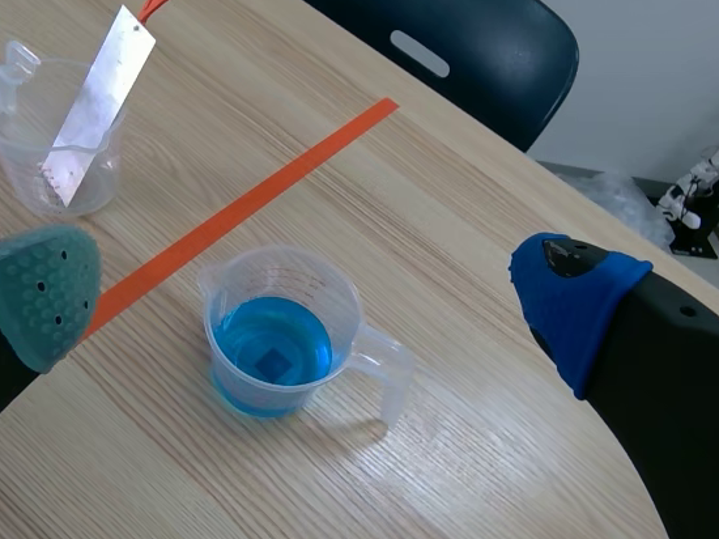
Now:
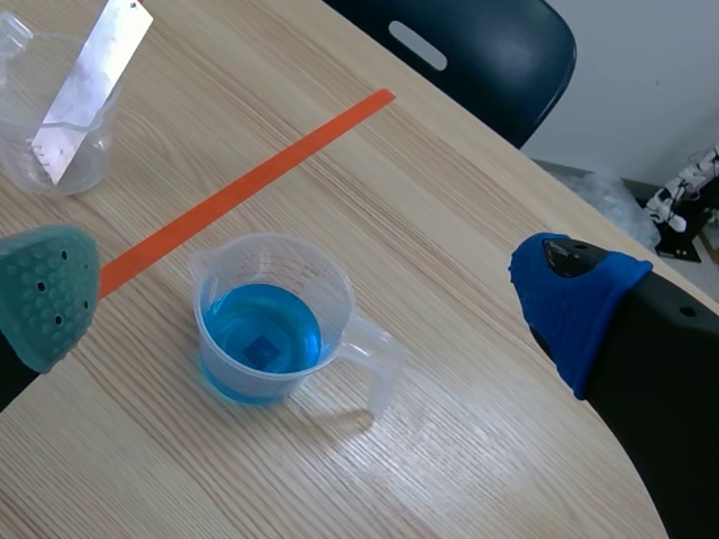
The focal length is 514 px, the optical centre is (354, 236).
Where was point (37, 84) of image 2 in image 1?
[46, 109]
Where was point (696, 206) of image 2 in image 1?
[709, 202]
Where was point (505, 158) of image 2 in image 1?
[510, 162]
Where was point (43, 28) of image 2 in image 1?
[51, 54]
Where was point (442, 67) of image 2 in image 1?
[445, 74]
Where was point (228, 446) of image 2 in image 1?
[242, 460]
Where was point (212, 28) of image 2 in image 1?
[215, 46]
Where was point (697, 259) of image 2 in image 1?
[713, 256]
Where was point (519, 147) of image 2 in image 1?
[525, 150]
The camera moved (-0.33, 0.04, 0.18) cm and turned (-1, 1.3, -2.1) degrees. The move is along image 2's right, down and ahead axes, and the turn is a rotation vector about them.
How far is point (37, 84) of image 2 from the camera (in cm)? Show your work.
Same point in image 1: (46, 109)
Lens distortion: small
With the camera's turn undone = (46, 109) rotated by (1, -1.3, 2.1) degrees = (34, 86)
Parallax in x = 34 − 37 = -3 px, too small to triangulate
Depth ≈ 37.1 cm
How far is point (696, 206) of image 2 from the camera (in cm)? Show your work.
Same point in image 1: (709, 202)
Lens distortion: small
With the camera's turn undone = (709, 202) rotated by (1, -1.3, 2.1) degrees = (694, 206)
Parallax in x = 694 − 696 = -2 px, too small to triangulate
Depth ≈ 167.1 cm
